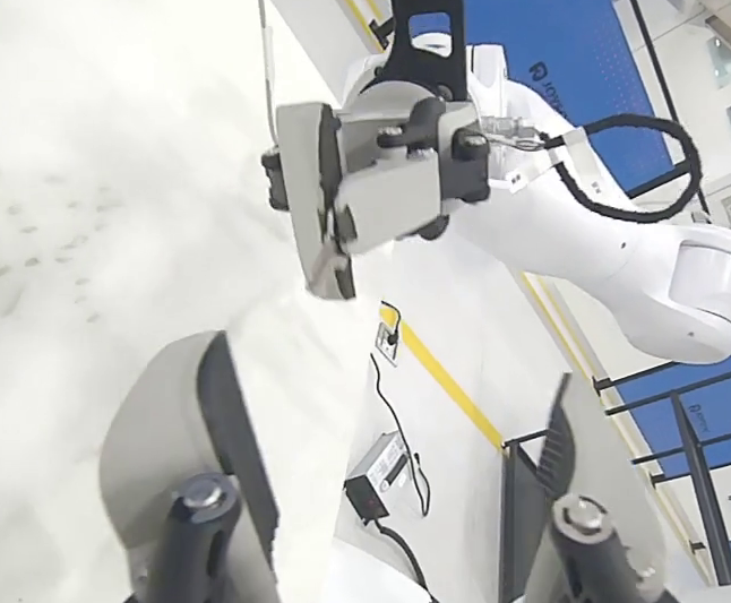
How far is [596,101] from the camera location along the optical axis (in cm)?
275.9

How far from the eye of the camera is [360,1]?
2.85 meters

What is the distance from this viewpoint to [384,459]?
4.878 feet

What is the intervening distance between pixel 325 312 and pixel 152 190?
16.1 centimetres

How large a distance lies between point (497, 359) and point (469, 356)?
0.36 m

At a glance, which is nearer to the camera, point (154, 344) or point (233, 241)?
point (154, 344)

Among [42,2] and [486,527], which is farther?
[486,527]

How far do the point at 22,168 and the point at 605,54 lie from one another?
9.554 feet

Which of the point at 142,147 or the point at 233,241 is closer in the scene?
the point at 142,147

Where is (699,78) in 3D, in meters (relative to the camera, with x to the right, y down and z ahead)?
(3.759, -2.532, 6.071)

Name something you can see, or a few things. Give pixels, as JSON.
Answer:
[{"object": "key", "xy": [332, 283]}]

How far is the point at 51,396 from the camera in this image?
23.6 cm

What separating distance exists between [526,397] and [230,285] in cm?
272.1

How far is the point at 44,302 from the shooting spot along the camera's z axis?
25.2cm

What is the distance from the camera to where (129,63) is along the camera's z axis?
0.36 metres

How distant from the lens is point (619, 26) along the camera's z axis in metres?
2.55

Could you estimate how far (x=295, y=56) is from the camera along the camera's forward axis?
577 mm

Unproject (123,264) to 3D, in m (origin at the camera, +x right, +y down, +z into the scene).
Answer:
(-0.125, -0.019, 0.296)
